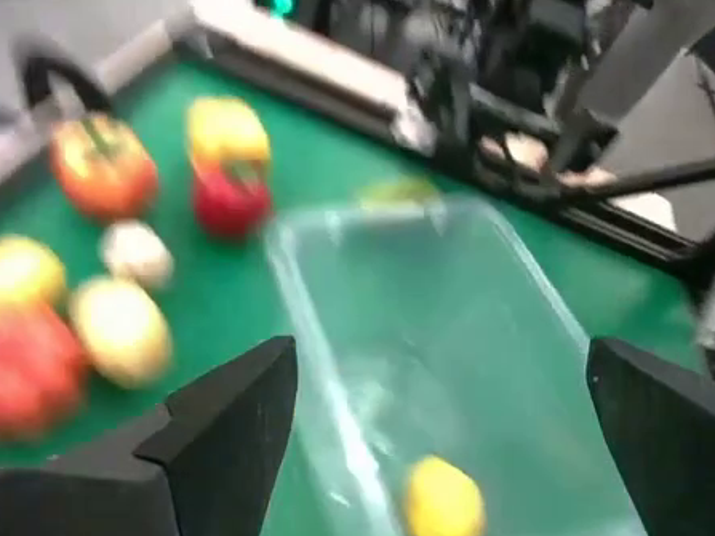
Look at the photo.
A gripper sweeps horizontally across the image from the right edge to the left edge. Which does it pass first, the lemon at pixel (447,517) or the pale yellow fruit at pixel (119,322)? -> the lemon
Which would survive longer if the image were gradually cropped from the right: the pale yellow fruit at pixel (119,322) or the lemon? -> the pale yellow fruit
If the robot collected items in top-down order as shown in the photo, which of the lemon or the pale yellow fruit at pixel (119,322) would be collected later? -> the lemon
